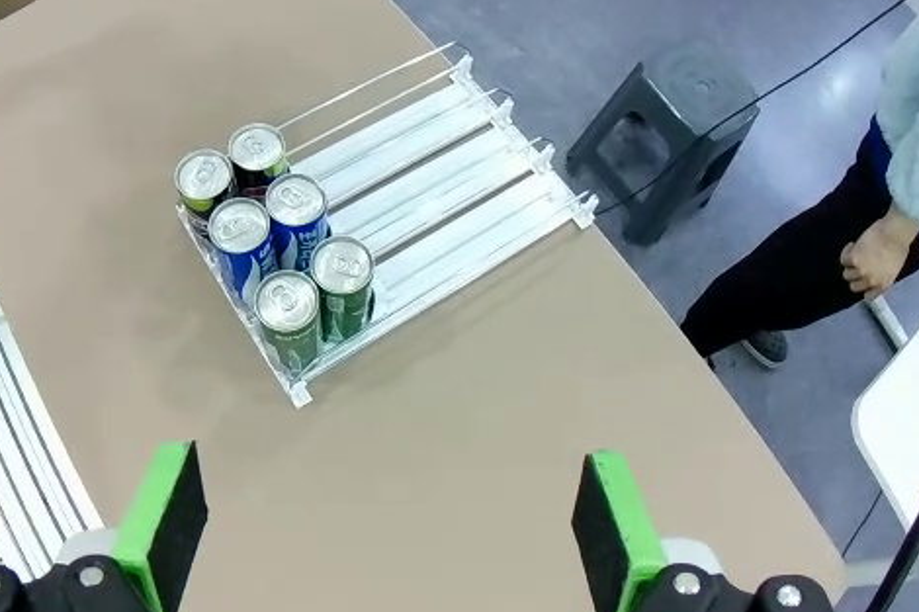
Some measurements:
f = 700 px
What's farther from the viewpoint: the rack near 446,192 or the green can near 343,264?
rack

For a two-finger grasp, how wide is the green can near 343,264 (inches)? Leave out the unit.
1.7

